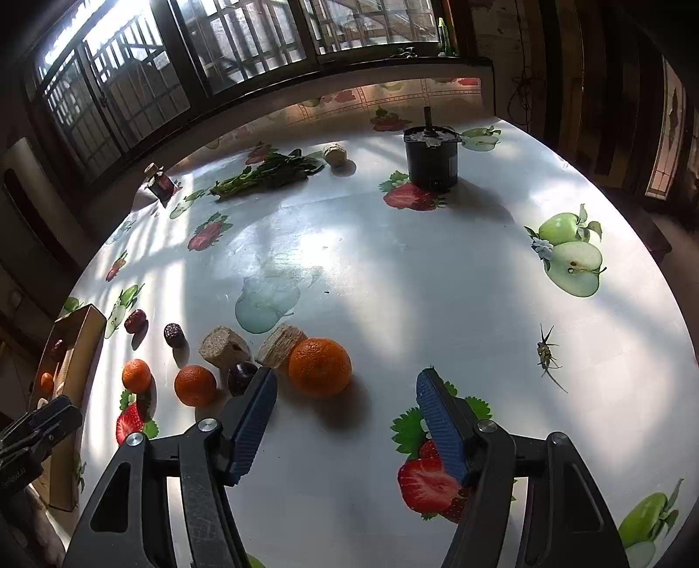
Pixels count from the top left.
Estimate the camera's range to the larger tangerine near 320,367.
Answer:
Roughly 14.2 centimetres.
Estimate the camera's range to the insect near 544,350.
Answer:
Roughly 13.5 centimetres.
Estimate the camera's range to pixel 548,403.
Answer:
Roughly 11.7 centimetres.
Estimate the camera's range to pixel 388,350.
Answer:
Roughly 16.7 centimetres.
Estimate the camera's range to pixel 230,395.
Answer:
Roughly 17.1 centimetres.
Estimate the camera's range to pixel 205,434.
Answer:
Roughly 6.7 centimetres.
